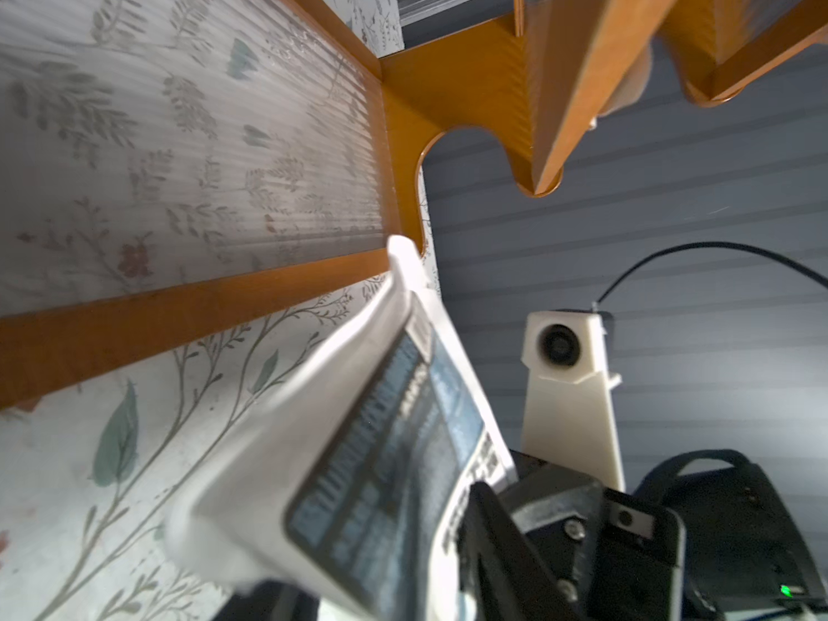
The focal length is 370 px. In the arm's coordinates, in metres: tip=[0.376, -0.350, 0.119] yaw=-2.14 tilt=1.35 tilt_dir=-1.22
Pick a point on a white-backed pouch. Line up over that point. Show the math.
White-backed pouch: at (323, 501)
Going straight down, the gripper lands at: (116, 490)
Offset right in the image ≈ -0.027 m (measured in the arm's xy plane; from this camera angle, the point appears right of the landing spot)
Offset up in the image ≈ 0.001 m
Image right, in the arm's axes = (cos(yaw), sin(yaw)) = (cos(-2.14), sin(-2.14)) = (-0.539, -0.842)
Image up, in the arm's axes = (-sin(yaw), cos(yaw)) = (0.842, -0.539)
Move = offset right * image right + offset up * image up = -0.027 * (-0.539, -0.842) + 0.001 * (0.842, -0.539) = (0.015, 0.022) m
Target = tip + move = (0.376, -0.350) + (0.015, 0.022) = (0.391, -0.328) m
Length of the move = sqrt(0.015^2 + 0.022^2) = 0.027 m
Lined up before the move (within 0.02 m)? 0.027 >= 0.02, so no
